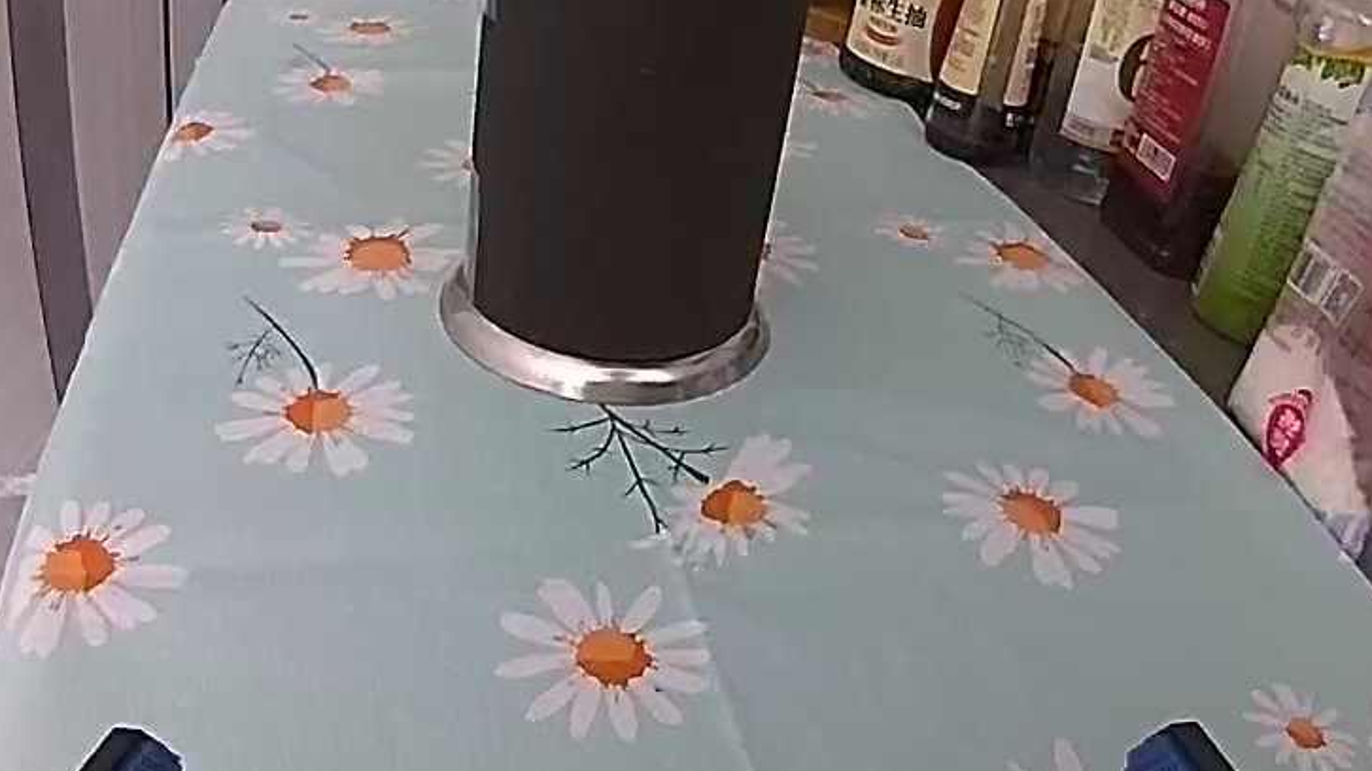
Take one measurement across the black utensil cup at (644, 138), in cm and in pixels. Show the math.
Real size ≈ 10.0 cm
Endpoints: (474, 116), (780, 156)
Size in pixels = √((780 − 474)² + (156 − 116)²) = 309 px
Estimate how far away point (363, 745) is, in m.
0.262
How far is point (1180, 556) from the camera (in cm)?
36.2
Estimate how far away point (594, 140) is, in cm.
35.0
